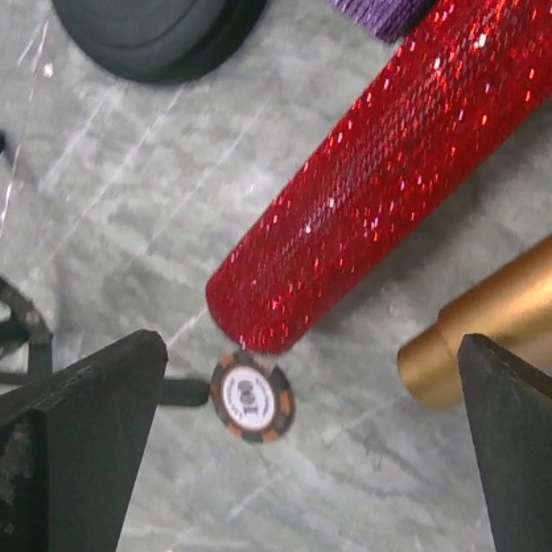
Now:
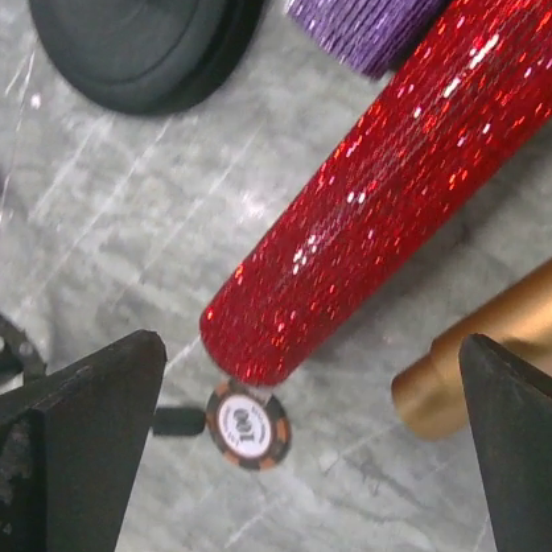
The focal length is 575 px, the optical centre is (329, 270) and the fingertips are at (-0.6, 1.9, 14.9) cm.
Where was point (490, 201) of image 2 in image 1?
[502, 169]
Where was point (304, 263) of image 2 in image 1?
[312, 228]
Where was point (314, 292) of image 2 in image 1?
[322, 258]
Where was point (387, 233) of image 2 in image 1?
[400, 197]
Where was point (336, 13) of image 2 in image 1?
out of view
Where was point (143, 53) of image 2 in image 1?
[156, 18]
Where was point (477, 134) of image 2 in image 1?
[490, 95]
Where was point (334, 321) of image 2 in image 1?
[339, 292]
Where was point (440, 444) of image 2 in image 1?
[444, 418]
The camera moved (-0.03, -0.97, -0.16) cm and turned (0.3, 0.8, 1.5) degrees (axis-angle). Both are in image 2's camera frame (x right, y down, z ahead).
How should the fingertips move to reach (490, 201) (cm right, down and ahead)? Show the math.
In image 1: (502, 169)
Lens distortion: small
Corrected for the turn = (502, 169) rotated by (-0.3, -0.8, -1.5) degrees = (490, 168)
Shift in y = 168 - 201 = -33 px
Pixels from centre = 168 - 270 = -102 px
Depth = (focal length * move down - pixels from centre * move ahead) / shift = (575 * (-0.97) - (-102) * (-0.16)) / (-33) = (-557.75 - 16.32) / (-33) = -574.07 / (-33) = 17.4 cm
Right of the camera = (x - centre x) * depth / focal length = (490 - 329) * 17.4 / 575 = 4.9 cm
Down from the camera = (y - centre y) * depth / focal length = (201 - 270) * 17.4 / 575 = -2.1 cm
Offset = (right, down, depth) - fingertips = (4.9, -2.1, 17.4) - (-0.6, 1.9, 14.9) = (5.5, -4.0, 2.5) cm
Between the fingers? no
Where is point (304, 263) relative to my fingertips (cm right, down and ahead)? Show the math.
In image 1: (312, 228)
Lens distortion: small
Corrected for the turn = (312, 228) rotated by (-0.3, -0.8, -1.5) degrees = (303, 232)
Shift in y = 232 - 263 = -31 px
Pixels from centre = 232 - 270 = -38 px
Depth = (focal length * move down - pixels from centre * move ahead) / shift = (575 * (-0.97) - (-38) * (-0.16)) / (-31) = (-557.75 - 6.08) / (-31) = -563.83 / (-31) = 18.2 cm
Right of the camera = (x - centre x) * depth / focal length = (304 - 329) * 18.2 / 575 = -0.8 cm
Down from the camera = (y - centre y) * depth / focal length = (263 - 270) * 18.2 / 575 = -0.2 cm
Offset = (right, down, depth) - fingertips = (-0.8, -0.2, 18.2) - (-0.6, 1.9, 14.9) = (-0.2, -2.1, 3.3) cm
Between the fingers? no
